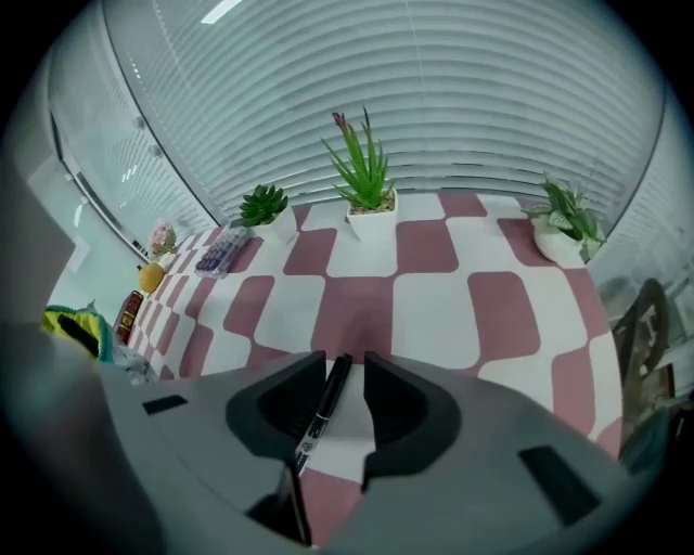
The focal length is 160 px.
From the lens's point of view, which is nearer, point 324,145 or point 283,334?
point 283,334

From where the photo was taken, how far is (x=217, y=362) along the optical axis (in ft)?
0.483

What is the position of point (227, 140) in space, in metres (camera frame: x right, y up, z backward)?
(-0.238, 0.264, -0.224)

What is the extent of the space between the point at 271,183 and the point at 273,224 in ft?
0.584

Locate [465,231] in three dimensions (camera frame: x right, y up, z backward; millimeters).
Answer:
(140, 51, -167)

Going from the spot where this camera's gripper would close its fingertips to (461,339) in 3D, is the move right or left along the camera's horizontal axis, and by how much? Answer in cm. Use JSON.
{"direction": "right", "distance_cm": 9.6}

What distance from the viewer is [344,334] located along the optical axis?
13.7 cm

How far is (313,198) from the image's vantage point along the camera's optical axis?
0.320m

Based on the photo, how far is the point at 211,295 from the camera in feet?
0.713

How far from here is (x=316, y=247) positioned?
213mm

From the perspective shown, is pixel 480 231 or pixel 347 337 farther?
pixel 480 231

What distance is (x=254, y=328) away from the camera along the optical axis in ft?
0.532

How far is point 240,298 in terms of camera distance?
195 mm

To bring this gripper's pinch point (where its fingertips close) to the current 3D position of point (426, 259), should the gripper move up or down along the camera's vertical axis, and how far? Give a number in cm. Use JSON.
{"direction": "up", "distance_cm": 6.8}

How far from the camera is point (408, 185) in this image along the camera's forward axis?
0.861ft

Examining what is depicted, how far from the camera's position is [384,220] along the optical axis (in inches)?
6.08

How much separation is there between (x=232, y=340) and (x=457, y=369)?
223 mm

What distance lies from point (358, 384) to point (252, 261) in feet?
0.738

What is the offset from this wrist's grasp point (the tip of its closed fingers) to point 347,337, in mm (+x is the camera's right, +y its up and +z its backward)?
(7, -1, -28)

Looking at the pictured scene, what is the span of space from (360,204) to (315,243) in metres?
0.089

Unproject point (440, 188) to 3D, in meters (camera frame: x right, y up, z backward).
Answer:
(0.166, 0.154, -0.250)

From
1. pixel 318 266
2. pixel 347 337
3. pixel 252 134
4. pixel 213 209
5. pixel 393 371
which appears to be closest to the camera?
pixel 393 371

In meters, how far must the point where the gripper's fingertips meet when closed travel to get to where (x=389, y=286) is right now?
0.077

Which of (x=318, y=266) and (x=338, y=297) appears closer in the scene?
(x=338, y=297)

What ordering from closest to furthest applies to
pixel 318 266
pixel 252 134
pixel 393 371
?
pixel 393 371, pixel 318 266, pixel 252 134

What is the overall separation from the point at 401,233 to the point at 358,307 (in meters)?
0.105

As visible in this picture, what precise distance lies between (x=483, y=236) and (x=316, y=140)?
0.282 meters
